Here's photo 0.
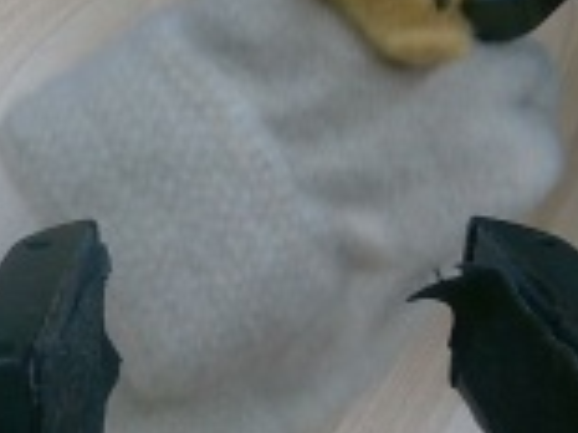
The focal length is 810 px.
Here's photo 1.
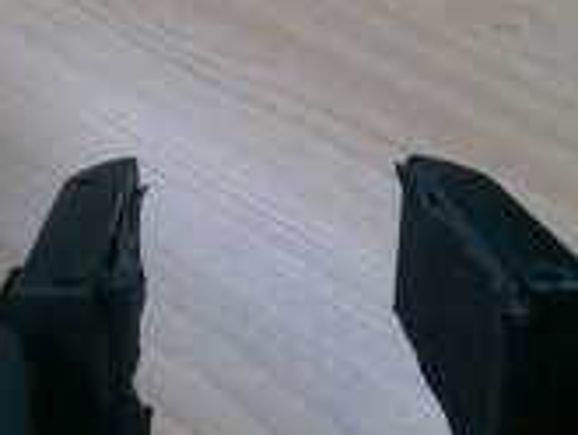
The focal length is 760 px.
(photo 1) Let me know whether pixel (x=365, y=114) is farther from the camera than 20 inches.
no
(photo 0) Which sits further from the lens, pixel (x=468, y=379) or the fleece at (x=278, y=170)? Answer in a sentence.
It's the fleece at (x=278, y=170).
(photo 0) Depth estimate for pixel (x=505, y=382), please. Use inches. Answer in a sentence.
Its depth is about 3.8 inches.
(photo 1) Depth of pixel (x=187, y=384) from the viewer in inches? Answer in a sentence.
The depth is 8.0 inches.
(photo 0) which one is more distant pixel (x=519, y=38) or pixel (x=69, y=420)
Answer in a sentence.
Pixel (x=519, y=38) is deeper.
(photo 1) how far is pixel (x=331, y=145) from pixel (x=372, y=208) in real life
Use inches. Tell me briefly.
About 1.1 inches, straight-line.
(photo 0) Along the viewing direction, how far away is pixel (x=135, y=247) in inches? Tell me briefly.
Estimated at 6.5 inches.
